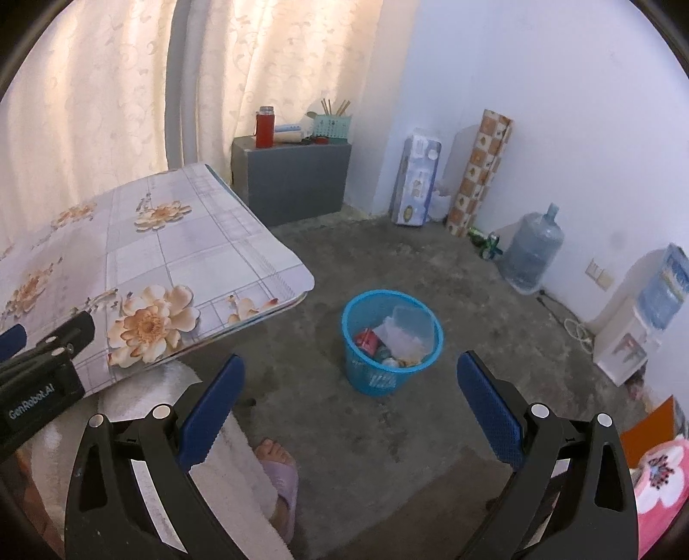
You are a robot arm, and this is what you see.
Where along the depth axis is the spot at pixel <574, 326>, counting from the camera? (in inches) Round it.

about 41 in

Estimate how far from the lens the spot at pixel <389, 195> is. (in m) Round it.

about 1.42 m

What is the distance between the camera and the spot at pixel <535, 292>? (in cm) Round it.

about 119 cm

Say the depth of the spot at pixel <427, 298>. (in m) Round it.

about 1.00 m

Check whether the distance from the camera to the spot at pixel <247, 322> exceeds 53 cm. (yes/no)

no

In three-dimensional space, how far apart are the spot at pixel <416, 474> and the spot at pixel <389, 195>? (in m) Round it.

about 1.33 m

